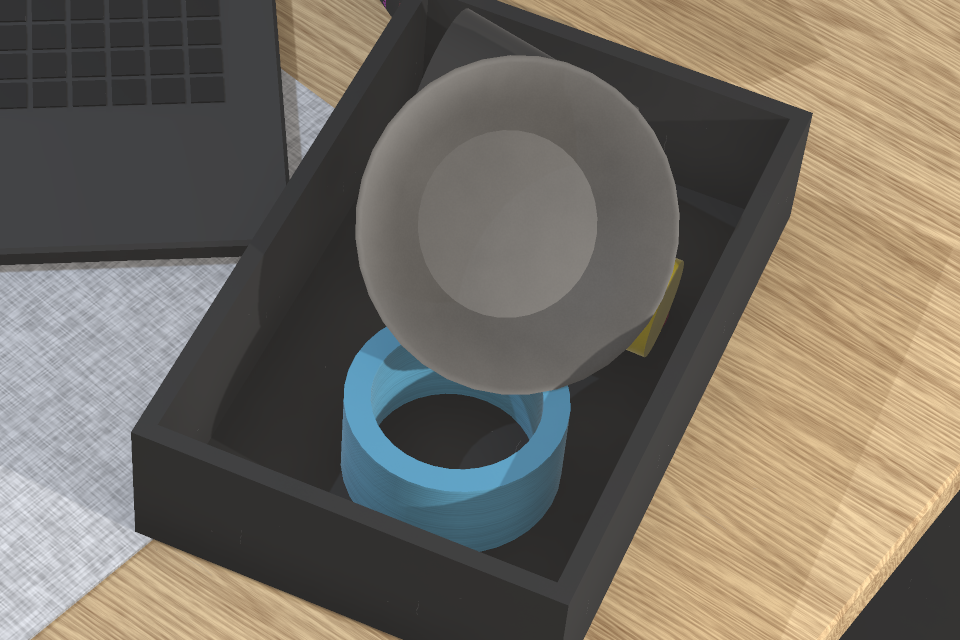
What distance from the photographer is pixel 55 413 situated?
1419 millimetres

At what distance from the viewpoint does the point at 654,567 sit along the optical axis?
1.390 meters

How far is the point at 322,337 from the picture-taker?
4.759ft

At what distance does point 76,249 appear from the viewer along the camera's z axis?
146.4 cm

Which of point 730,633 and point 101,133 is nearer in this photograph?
point 730,633

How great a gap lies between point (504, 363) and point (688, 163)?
0.598 feet

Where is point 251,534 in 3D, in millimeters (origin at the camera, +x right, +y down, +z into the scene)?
(-98, 92, 1344)

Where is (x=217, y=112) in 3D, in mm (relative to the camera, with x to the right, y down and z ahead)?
(-127, -100, 1519)

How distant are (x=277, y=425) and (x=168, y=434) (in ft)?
0.338

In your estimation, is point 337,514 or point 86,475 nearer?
point 337,514

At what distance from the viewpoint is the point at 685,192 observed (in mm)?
1519

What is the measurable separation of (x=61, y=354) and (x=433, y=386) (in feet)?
0.563

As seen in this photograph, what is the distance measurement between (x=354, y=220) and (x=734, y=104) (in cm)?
18.9

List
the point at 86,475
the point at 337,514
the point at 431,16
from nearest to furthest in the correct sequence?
the point at 337,514
the point at 86,475
the point at 431,16

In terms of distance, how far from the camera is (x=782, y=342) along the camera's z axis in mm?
1472

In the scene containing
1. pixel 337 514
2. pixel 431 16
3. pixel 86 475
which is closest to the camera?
pixel 337 514

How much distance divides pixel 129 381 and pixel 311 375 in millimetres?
83

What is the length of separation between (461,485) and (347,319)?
0.470 feet

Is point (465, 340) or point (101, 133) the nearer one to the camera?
point (465, 340)

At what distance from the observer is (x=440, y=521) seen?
1.362 m

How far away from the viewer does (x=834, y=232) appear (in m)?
1.515

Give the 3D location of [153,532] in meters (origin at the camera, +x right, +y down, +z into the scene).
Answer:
(-0.143, 0.093, 1.376)

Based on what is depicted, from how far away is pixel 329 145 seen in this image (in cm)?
142.8
